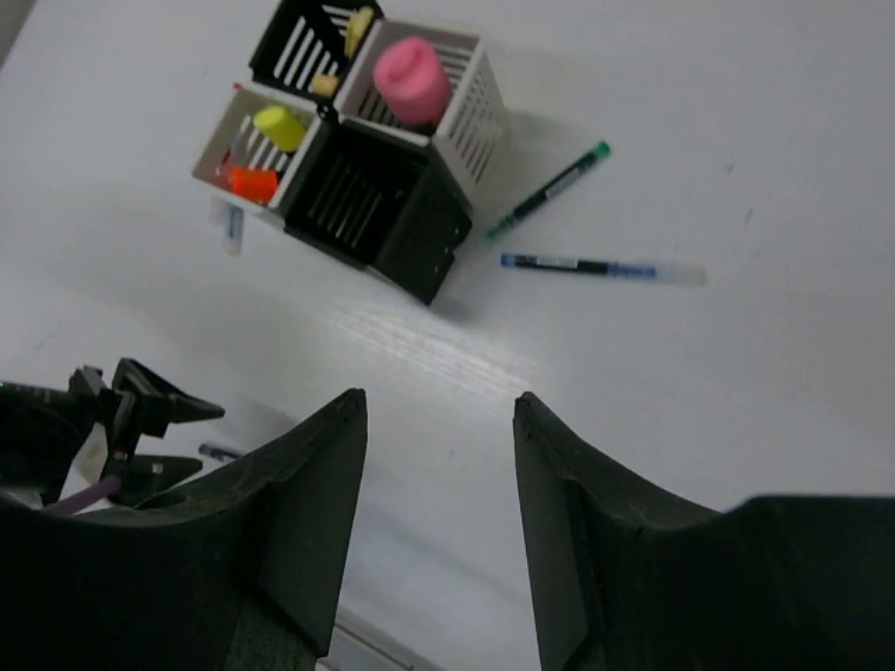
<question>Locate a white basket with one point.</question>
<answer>column 476, row 119</answer>
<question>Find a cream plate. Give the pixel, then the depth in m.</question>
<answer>No cream plate in view, so I can't say.</answer>
